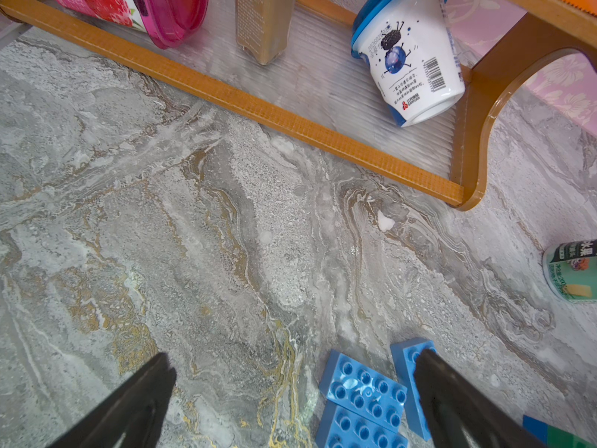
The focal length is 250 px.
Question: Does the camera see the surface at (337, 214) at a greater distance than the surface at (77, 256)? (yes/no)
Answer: yes

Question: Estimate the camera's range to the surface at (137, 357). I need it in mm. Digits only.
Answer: 183

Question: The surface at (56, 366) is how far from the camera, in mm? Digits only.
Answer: 170

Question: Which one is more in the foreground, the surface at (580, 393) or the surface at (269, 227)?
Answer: surface at (269, 227)

